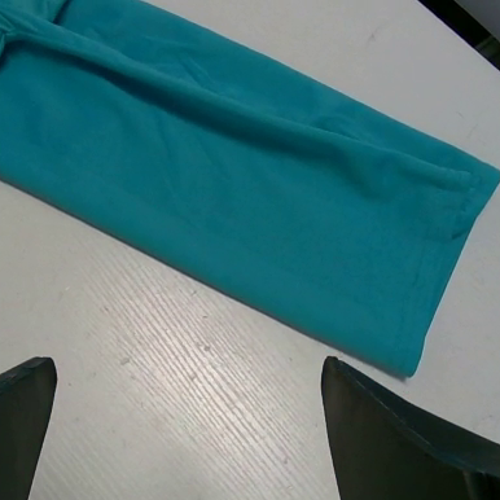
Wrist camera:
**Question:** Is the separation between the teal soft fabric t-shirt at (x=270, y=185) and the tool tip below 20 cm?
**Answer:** no

